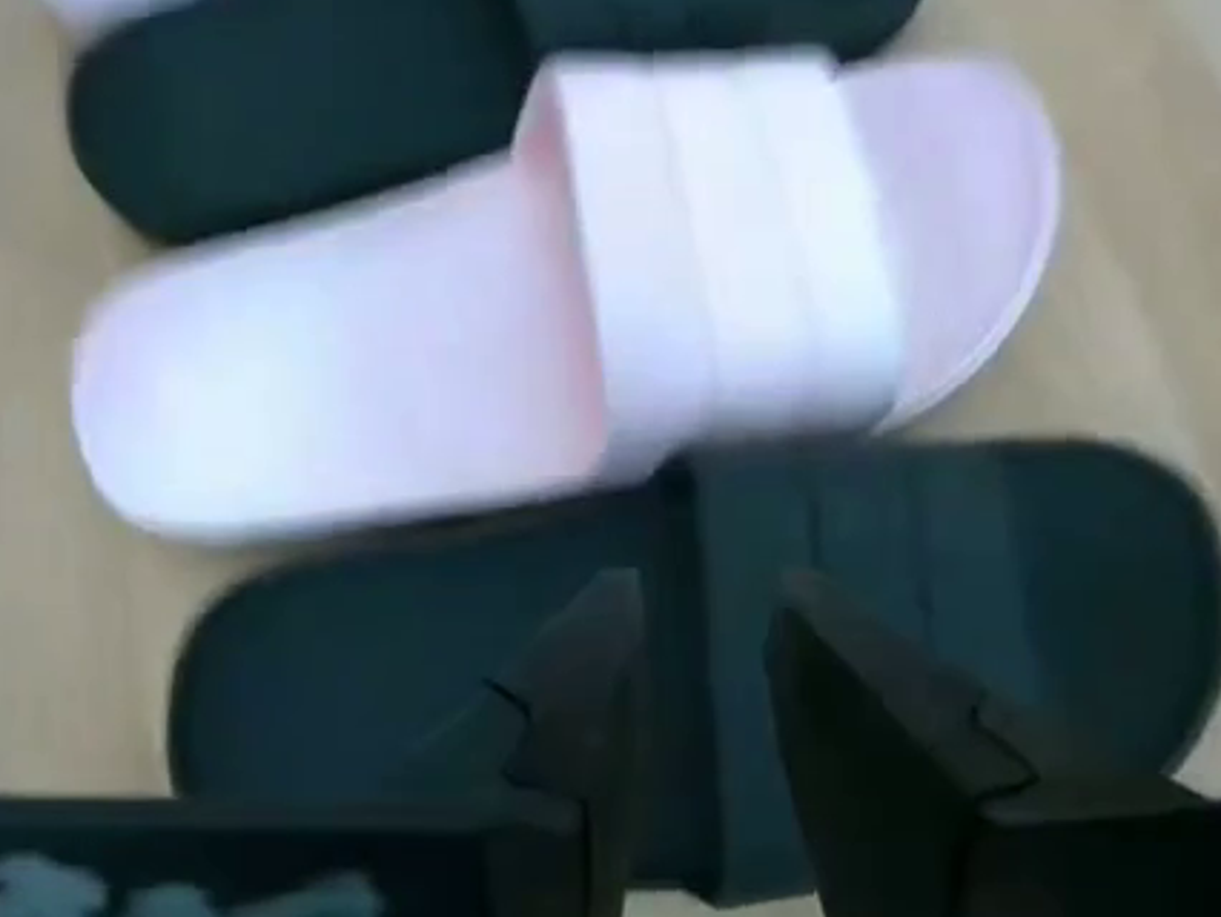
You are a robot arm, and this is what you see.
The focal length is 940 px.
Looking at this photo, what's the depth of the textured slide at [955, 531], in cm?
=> 18.9
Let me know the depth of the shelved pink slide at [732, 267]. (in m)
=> 0.205
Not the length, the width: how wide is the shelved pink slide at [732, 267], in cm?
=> 9.6
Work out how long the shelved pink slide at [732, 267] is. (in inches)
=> 9.9
